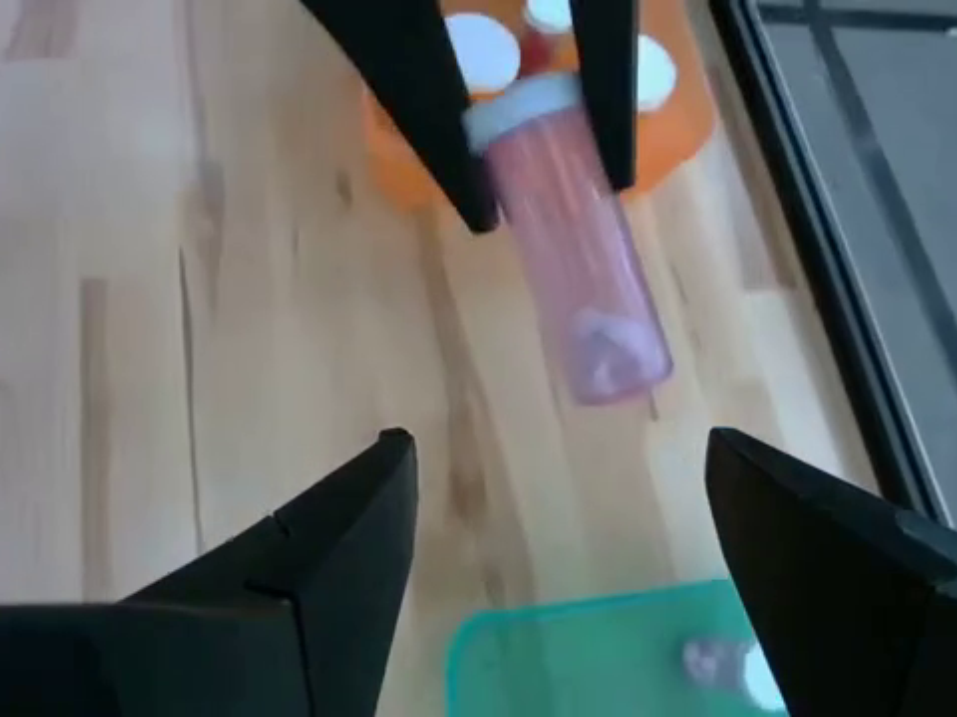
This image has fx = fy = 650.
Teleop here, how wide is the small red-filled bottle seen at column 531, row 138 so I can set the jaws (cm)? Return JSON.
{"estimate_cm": 2.1}

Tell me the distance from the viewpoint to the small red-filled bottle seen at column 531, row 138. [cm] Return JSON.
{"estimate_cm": 11.7}

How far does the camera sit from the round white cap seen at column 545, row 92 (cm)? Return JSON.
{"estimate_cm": 11.5}

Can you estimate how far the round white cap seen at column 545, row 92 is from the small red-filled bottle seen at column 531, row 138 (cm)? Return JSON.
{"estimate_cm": 0.8}

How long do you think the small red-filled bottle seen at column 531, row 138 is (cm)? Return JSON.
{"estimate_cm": 6.1}

